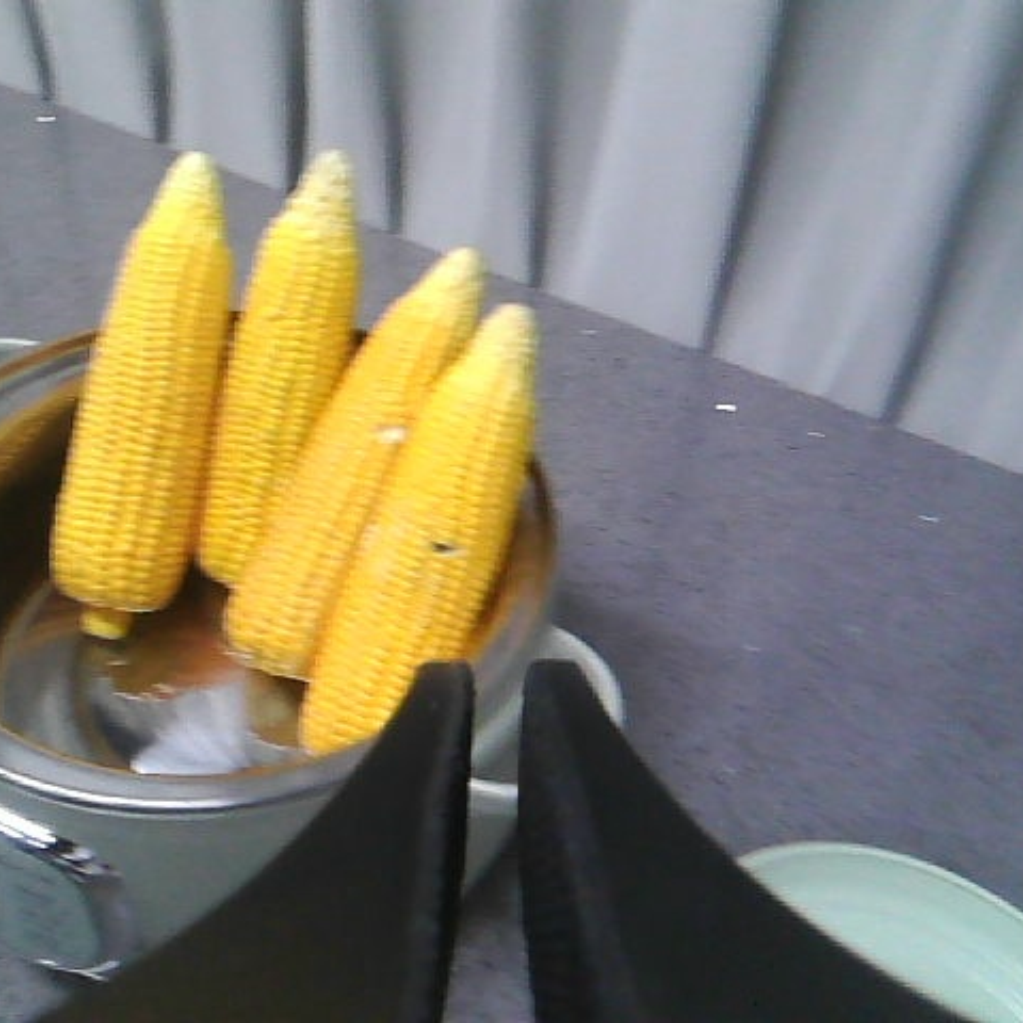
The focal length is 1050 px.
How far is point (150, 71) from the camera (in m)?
0.842
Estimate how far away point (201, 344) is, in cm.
40.7
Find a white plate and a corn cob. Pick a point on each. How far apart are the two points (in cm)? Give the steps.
White plate: pixel (900, 911), depth ≈ 40.2 cm
Corn cob: pixel (124, 531), depth ≈ 39.9 cm
Gap in the image plane ≈ 32.7 cm
Depth gap = 40.2 - 39.9 = 0.3 cm
Total distance = sqrt(gap in the image plane^2 + depth gap^2) = sqrt(32.7^2 + 0.3^2) = 32.7 cm
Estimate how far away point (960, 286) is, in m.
0.626
